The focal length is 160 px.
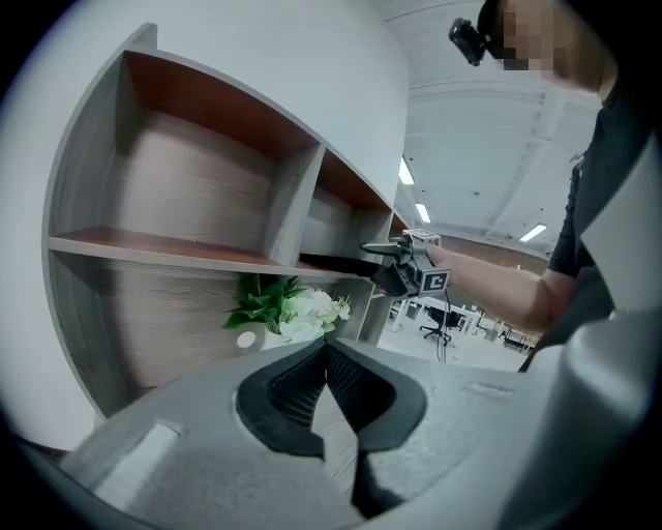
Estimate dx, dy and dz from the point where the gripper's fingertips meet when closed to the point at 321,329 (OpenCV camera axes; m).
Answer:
(-0.022, 0.065, 0.152)

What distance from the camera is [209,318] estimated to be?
26.7 centimetres

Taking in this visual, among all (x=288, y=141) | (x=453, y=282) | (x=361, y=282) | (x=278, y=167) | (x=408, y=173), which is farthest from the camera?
(x=408, y=173)

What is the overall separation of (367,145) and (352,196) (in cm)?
28.6

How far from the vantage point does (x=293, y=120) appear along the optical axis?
0.555 ft

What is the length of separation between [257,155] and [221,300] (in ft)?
0.995

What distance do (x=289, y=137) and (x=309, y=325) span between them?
30.5cm

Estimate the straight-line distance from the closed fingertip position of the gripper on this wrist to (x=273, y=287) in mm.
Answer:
168

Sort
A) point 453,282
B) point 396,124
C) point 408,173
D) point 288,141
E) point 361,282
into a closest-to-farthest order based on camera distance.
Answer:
point 288,141
point 453,282
point 361,282
point 396,124
point 408,173

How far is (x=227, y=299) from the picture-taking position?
0.288 meters

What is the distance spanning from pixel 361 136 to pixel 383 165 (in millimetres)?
194

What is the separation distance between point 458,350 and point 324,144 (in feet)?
13.831

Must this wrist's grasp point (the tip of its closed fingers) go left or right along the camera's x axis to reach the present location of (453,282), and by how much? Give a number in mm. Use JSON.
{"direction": "right", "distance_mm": 232}

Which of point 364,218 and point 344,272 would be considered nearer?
point 344,272

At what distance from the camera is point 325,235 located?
1.493 ft

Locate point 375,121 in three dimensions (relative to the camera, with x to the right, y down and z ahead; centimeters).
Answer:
(19.5, -58.9, 50.5)

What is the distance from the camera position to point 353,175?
296 millimetres

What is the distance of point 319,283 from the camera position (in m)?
0.476

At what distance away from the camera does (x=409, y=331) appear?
274.3cm

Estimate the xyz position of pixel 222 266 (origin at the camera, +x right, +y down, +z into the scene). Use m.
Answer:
(-0.125, 0.005, 0.163)

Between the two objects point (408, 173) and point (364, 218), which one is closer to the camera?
point (364, 218)

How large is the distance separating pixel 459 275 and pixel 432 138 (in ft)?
8.018

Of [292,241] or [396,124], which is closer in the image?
[292,241]

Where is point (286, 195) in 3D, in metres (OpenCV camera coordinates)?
(-0.075, -0.118, 0.255)

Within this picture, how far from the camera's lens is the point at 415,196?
11.001ft

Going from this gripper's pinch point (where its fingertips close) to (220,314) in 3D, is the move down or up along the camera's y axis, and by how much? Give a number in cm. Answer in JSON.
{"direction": "down", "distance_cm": 5.6}

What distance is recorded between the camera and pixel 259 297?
22.0 cm
